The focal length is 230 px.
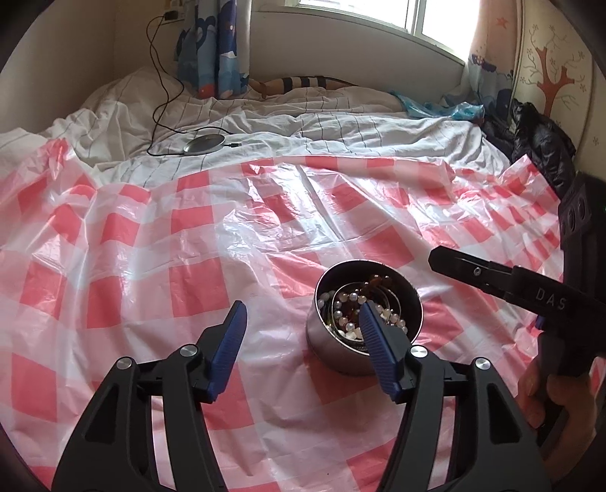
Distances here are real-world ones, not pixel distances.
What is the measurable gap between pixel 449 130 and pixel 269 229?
80.2 centimetres

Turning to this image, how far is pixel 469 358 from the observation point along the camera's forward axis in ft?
0.574

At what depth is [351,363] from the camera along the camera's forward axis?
16.3 cm

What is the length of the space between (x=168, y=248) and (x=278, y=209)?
154mm

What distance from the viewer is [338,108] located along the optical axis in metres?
0.684

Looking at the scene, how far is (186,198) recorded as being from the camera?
30.9 centimetres

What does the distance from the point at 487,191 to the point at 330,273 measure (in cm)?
55.9

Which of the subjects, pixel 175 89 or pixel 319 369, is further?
pixel 175 89

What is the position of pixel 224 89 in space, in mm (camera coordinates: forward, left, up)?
(611, 253, 519)

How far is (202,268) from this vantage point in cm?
22.0

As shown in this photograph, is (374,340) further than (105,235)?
No

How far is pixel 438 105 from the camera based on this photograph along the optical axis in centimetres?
93.9

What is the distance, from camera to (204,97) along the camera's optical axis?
0.596 m

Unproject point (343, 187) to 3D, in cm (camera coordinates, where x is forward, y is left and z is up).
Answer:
(35.5, -6.7, 9.4)

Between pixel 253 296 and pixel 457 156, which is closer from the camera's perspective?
pixel 253 296

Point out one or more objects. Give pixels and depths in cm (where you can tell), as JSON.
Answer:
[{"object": "wardrobe", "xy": [552, 68]}, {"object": "window", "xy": [417, 15]}, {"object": "cartoon-print curtain", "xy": [212, 45]}, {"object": "bed", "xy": [340, 128], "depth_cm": 58.5}, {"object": "pink-checked plastic sheet", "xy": [151, 234], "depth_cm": 25.5}]

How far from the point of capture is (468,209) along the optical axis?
1.222 feet

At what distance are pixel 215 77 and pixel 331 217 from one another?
0.658 m
